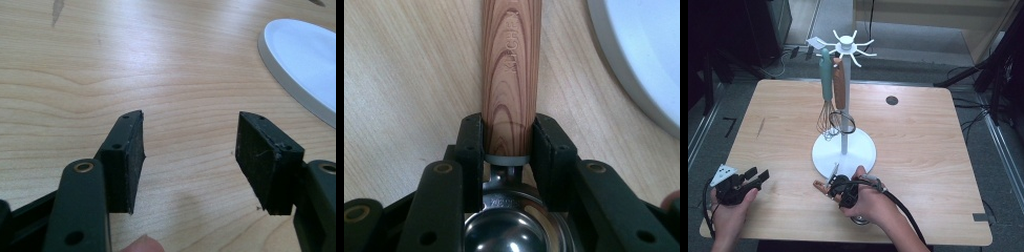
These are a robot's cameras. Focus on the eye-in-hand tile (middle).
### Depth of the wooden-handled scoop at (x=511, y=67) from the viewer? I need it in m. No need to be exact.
Approximately 0.08 m.

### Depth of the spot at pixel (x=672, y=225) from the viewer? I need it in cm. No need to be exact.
The camera is 6 cm from the spot at pixel (x=672, y=225).

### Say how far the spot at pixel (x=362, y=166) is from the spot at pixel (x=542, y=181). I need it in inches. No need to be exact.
Roughly 3 in in a straight line.

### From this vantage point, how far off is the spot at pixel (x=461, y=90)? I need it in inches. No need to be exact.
Roughly 4 in from the viewpoint.

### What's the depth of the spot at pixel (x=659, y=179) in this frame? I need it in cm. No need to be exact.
12 cm from the camera.

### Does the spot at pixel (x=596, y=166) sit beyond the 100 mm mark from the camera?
nope

